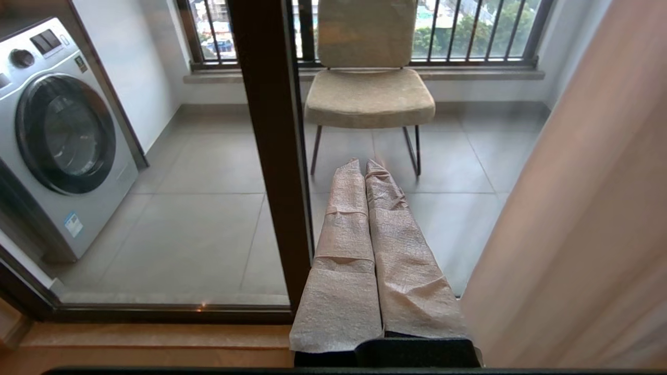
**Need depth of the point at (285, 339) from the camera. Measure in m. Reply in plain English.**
Roughly 1.145m.

